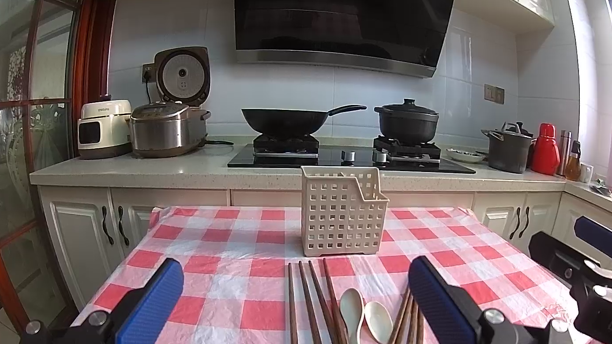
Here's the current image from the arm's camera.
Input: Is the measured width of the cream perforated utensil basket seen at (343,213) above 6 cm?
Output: Yes.
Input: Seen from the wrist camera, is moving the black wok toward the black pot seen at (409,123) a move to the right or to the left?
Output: Right.
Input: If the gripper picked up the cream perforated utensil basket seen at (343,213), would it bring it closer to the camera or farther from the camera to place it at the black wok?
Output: Farther.
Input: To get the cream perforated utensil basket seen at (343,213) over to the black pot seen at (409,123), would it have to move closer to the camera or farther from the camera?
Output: Farther.
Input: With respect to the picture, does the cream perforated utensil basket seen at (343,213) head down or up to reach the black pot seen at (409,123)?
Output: Up.
